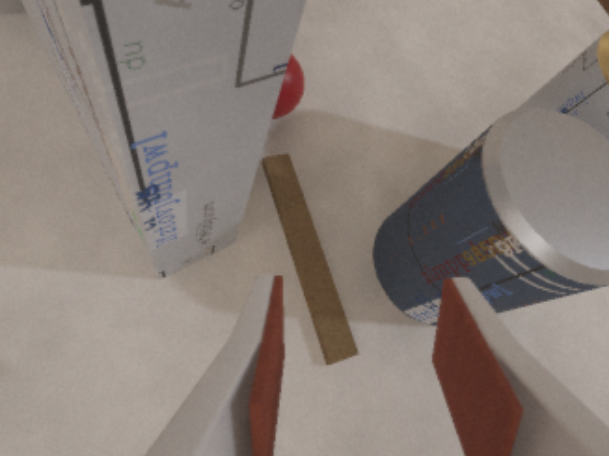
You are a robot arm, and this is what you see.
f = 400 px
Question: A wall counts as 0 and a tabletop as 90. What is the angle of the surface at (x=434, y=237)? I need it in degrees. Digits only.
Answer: 0

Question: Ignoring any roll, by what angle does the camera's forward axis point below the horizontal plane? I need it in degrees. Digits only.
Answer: 65

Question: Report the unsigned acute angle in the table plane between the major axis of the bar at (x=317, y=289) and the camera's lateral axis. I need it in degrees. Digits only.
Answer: 71

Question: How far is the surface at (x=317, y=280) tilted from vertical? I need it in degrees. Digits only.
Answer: 90

